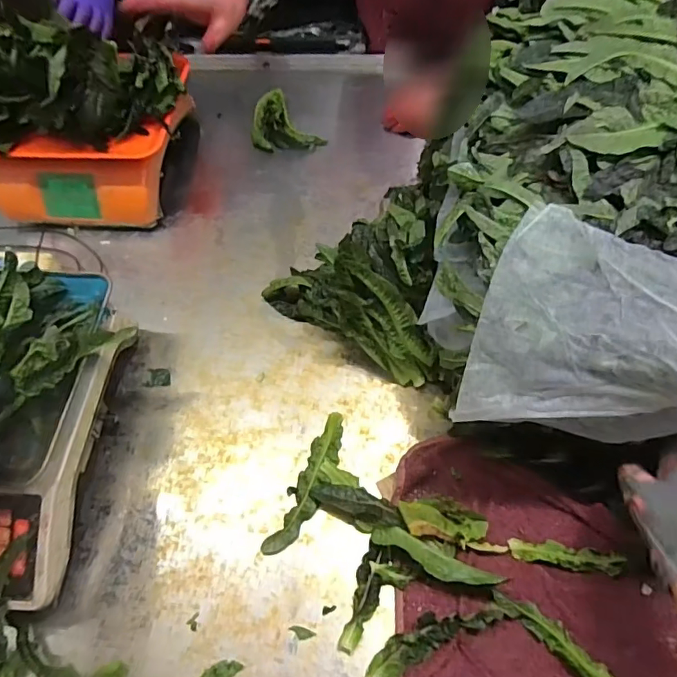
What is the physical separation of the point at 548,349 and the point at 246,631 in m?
0.373

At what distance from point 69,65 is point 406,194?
42.5cm

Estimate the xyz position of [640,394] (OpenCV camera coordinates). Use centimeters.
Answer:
(23.9, 4.5, 39.0)

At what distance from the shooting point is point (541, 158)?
42.3cm

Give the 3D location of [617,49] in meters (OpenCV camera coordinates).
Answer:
(0.243, -0.251, 0.428)

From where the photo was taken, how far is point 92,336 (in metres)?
0.490

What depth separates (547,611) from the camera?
1.505ft

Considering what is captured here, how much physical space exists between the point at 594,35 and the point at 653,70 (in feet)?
0.194

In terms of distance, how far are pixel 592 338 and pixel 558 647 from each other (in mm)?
283

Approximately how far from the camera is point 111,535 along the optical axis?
1.679 feet

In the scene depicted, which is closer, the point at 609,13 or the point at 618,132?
the point at 618,132

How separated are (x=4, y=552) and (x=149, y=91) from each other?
0.561 meters

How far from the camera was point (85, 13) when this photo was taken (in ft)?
2.492

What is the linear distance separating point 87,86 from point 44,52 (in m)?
0.078

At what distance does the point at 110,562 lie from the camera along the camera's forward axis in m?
0.499

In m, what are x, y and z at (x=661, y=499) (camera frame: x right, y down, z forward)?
(0.261, 0.130, 0.398)

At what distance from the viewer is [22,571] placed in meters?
0.450

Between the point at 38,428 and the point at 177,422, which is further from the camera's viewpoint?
the point at 177,422

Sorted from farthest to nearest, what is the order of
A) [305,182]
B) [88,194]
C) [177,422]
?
1. [305,182]
2. [88,194]
3. [177,422]

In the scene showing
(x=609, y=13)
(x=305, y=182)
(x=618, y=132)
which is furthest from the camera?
(x=305, y=182)

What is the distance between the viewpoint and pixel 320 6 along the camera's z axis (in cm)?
114.2

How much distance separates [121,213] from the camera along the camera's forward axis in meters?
0.695

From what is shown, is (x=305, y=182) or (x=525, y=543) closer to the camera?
(x=525, y=543)
